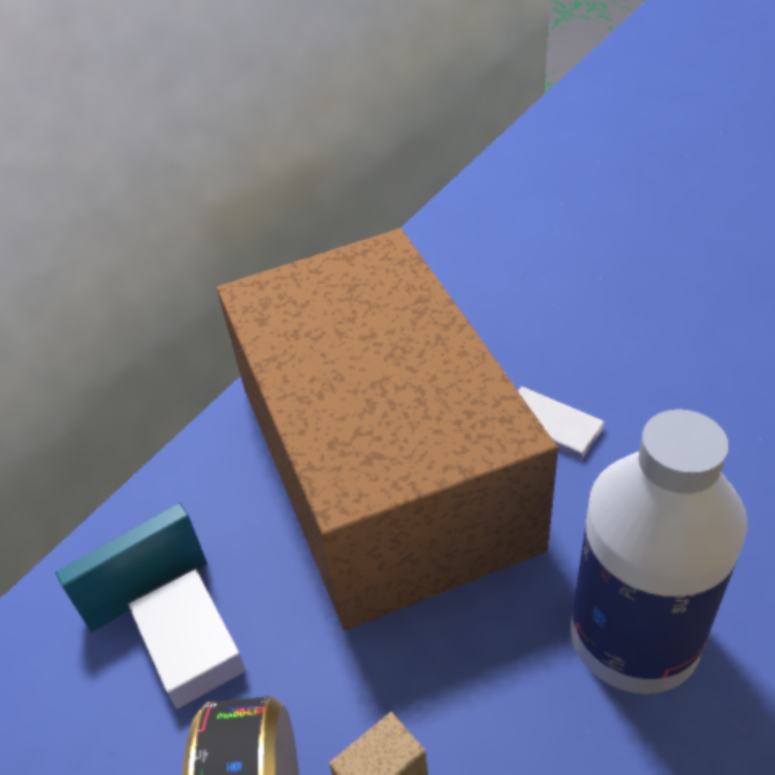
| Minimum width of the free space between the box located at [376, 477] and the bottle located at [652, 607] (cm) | 3 |
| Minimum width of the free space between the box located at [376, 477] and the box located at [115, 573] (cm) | 5 |
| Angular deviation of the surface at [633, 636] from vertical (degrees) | 0 |
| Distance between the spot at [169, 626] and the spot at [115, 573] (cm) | 4 |
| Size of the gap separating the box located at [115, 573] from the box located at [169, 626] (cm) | 1 |
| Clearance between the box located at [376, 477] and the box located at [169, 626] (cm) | 5 |
